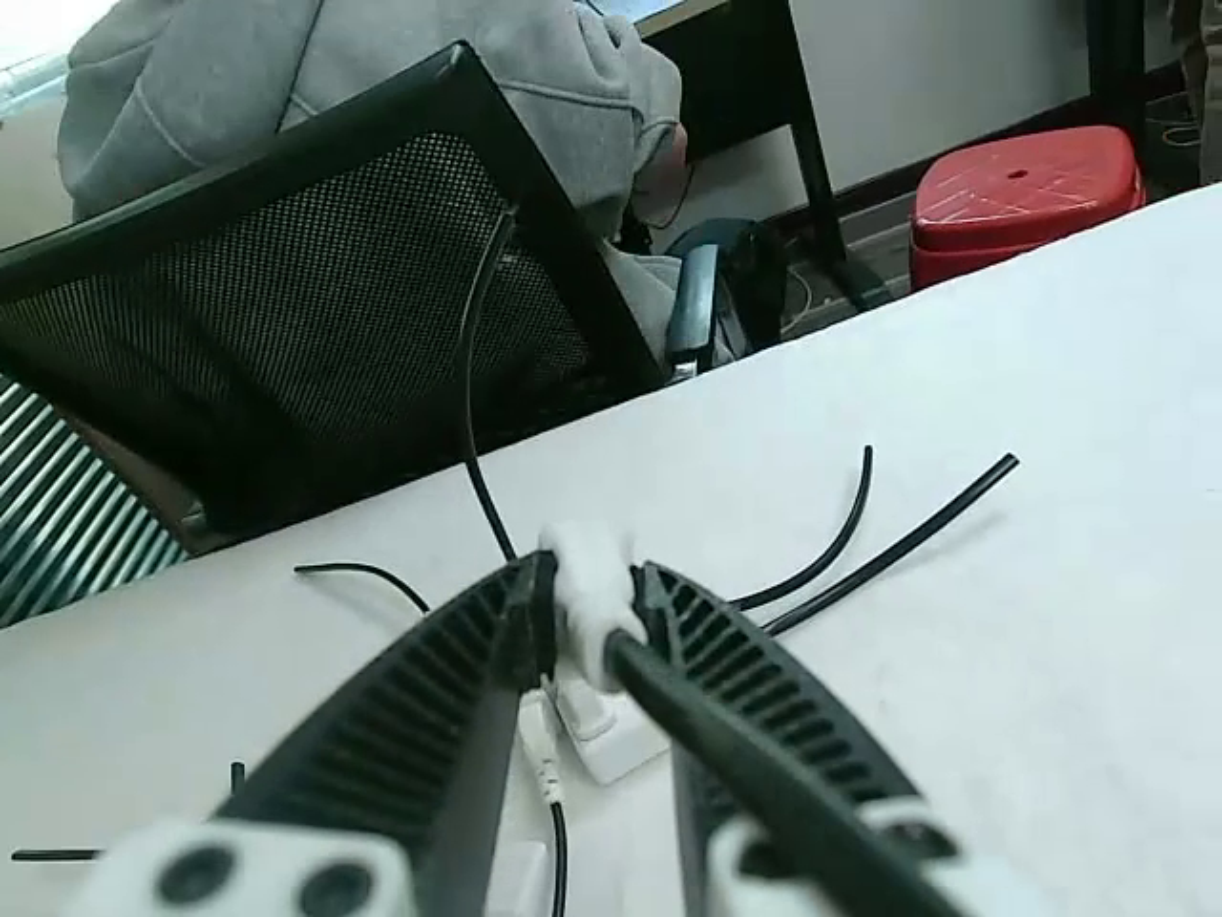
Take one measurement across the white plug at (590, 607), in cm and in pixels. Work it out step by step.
Actual size ≈ 1.2 cm
Edges: (556, 612), (633, 601)
Size in the image = sqrt((633 - 556)^2 + (612 - 601)^2) = 78 px
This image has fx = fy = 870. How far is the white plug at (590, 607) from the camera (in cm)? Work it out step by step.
Depth = focal length * actual size / size in the image = 870 * 1.2 / 78 = 13.4 cm
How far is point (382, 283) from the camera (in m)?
0.56
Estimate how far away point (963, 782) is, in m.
0.24
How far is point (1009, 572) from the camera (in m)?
0.29
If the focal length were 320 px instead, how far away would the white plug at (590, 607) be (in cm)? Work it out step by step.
Depth = focal length * actual size / size in the image = 320 * 1.2 / 78 = 4.9 cm
